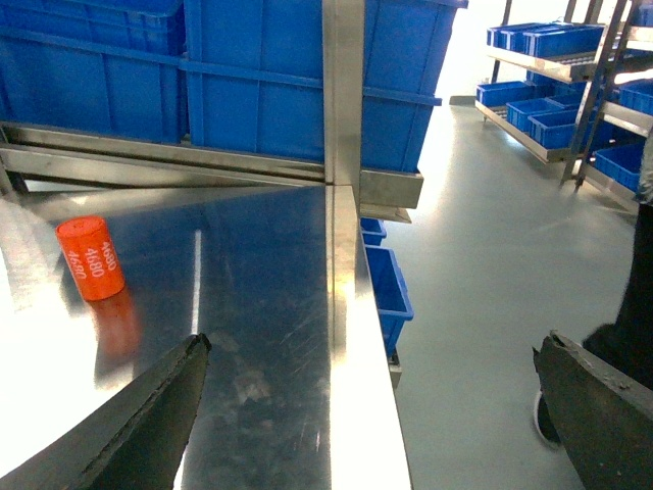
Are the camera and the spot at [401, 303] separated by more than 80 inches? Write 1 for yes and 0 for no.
0
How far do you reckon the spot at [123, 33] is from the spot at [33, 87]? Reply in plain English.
Straight-line distance, the spot at [123, 33] to the spot at [33, 87]: 8.2 inches.
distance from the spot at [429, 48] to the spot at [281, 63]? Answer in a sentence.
The distance separating the spot at [429, 48] and the spot at [281, 63] is roughly 10.2 inches.
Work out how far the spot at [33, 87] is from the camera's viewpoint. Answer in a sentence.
The range from the camera to the spot at [33, 87] is 30.3 inches.
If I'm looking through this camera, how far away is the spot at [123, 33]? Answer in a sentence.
The depth of the spot at [123, 33] is 28.8 inches.
